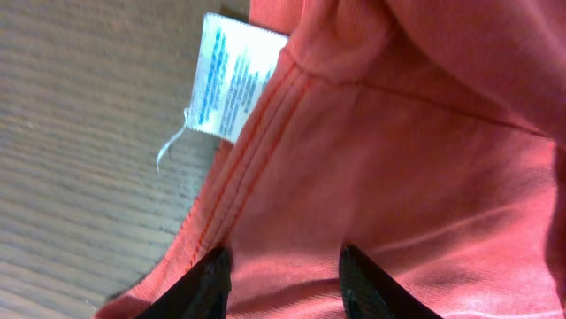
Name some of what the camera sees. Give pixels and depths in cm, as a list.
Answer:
- white care label (228, 75): 8.2 cm

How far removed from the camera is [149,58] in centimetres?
8.4

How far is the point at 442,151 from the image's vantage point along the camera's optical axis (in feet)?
0.271

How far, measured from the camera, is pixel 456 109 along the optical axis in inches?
3.13

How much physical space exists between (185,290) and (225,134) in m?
0.044

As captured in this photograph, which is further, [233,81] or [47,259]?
[47,259]

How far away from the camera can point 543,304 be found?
94mm

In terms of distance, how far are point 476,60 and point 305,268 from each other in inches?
3.07

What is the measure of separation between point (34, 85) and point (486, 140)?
13.7 centimetres

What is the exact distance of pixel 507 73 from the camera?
0.074 meters

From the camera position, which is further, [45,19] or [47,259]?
[47,259]

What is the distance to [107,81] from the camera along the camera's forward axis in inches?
3.41

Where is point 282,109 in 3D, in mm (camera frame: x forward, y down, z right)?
(81, -14, -1)

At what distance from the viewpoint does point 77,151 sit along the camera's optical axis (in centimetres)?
9.4

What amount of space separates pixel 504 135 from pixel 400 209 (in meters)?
0.035

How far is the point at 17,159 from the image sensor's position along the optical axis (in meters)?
0.096

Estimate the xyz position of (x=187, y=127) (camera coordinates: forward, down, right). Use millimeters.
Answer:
(88, -10, -30)

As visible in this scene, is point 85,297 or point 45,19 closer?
point 45,19
